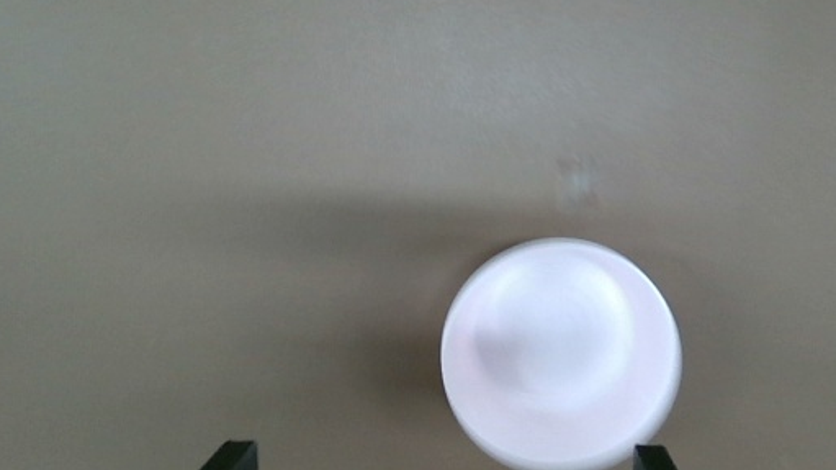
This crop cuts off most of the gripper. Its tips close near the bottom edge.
[request] Is the gap between the fingertips and the white bowl at pixel (560, 339) smaller than 4 in? Yes or no?
[reply] no
